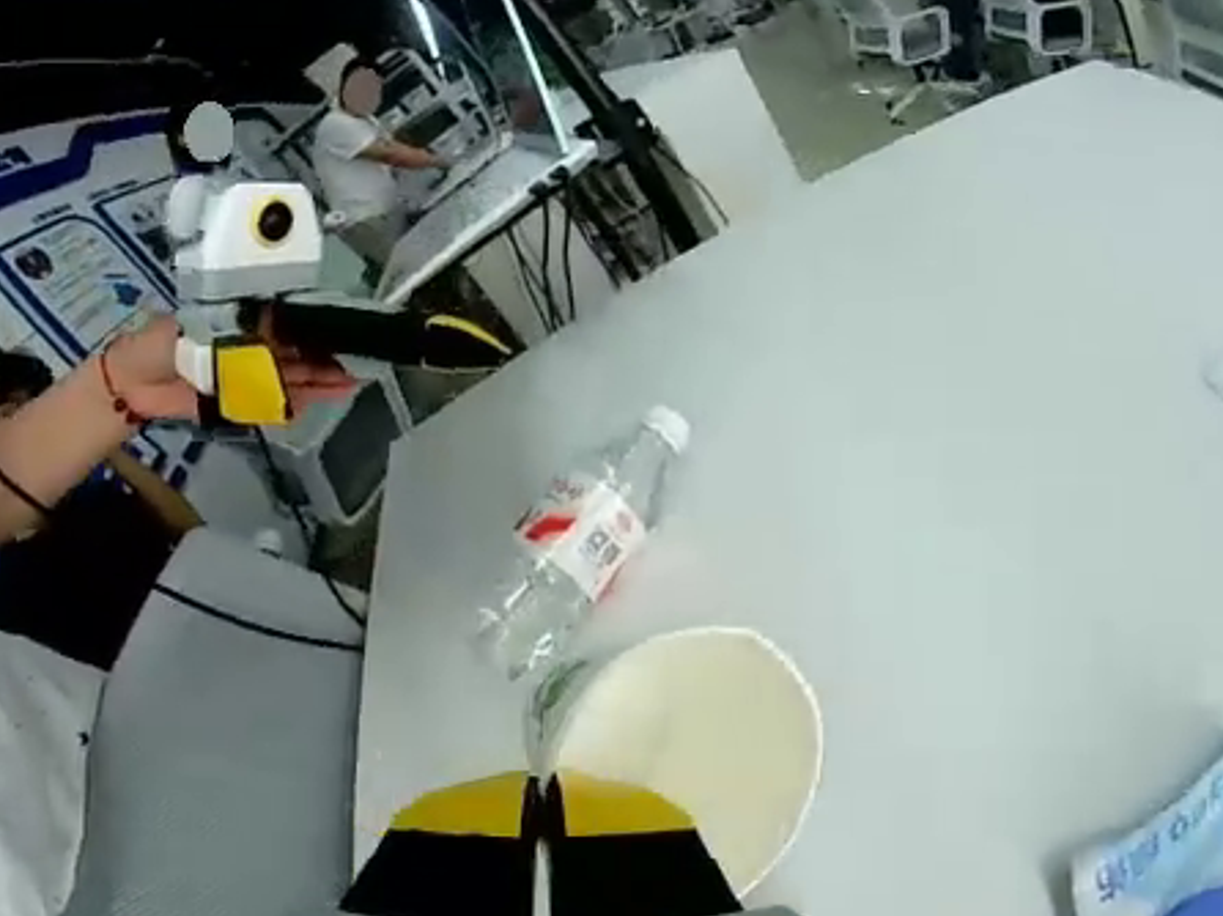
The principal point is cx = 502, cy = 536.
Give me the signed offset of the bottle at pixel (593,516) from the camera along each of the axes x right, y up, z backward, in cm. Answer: (3.3, -0.4, -29.9)
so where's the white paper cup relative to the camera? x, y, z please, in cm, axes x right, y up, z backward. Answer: (3.7, -4.6, -11.6)
